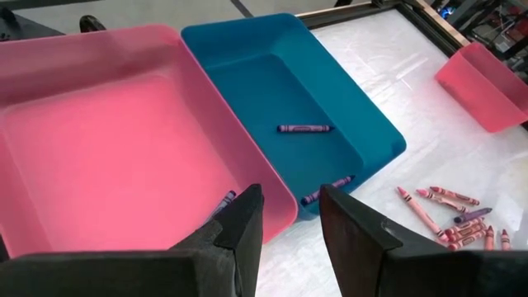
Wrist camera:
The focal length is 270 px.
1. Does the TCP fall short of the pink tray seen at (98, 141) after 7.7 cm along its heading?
Yes.
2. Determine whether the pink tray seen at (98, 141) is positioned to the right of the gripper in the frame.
No.
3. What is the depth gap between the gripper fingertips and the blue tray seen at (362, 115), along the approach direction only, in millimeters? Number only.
273
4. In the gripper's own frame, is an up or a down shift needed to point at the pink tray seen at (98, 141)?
down
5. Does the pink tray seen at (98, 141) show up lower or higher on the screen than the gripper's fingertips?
Higher.
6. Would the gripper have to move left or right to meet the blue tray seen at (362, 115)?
right
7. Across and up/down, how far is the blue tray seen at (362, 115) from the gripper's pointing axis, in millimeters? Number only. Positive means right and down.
[124, 24]
